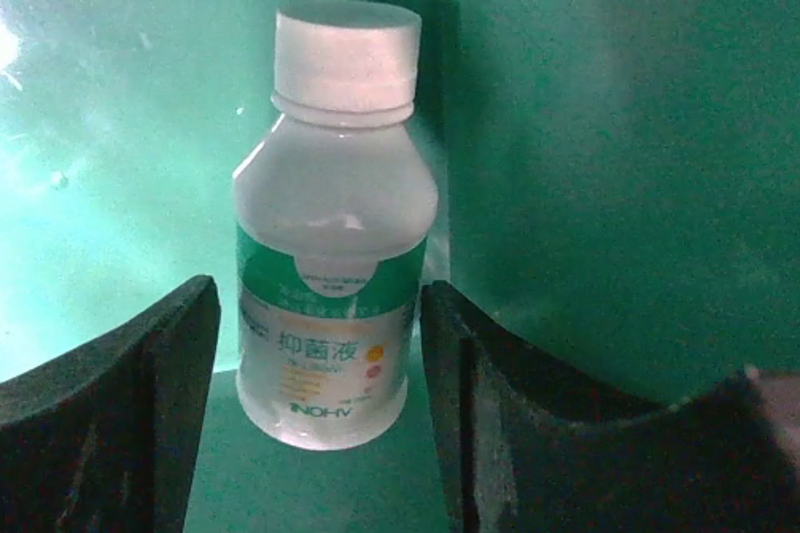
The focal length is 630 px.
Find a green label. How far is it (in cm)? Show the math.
Position in the image: (337, 288)
Edge pixels: (239, 269), (418, 282)
Span in the image = sqrt((418 - 239)^2 + (282 - 269)^2) = 179 px
True span ≈ 3.6 cm
Distance from the camera = focal length * true span / span in the image = 630 * 3.6 / 179 = 12.7 cm
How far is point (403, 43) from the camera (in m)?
0.107
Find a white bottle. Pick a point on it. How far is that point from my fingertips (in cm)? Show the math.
Where the fingertips would meet: pixel (331, 282), depth ≈ 14.9 cm
White bottle: pixel (337, 193), depth ≈ 11.1 cm
Forward = object depth - fingertip depth = 11.1 - 14.9 = -3.8 cm
Right of the fingertips ≈ 0.2 cm
Down from the fingertips ≈ -2.0 cm
Straight-line distance = sqrt(forward^2 + right^2 + down^2) = sqrt((-3.8)^2 + 0.2^2 + (-2.0)^2) = 4.3 cm
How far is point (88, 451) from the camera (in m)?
0.074
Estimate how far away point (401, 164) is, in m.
0.118
